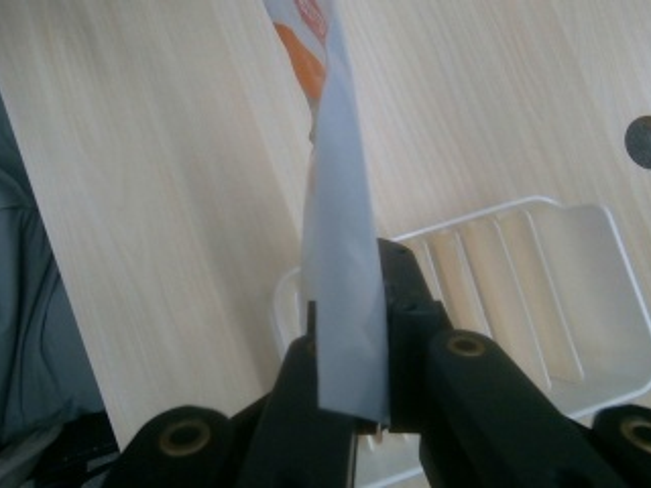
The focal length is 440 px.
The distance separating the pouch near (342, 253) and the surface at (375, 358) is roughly 1.9 centimeters.
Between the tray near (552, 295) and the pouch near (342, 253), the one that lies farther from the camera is the tray.
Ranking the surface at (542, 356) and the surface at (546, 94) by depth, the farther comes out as the surface at (546, 94).
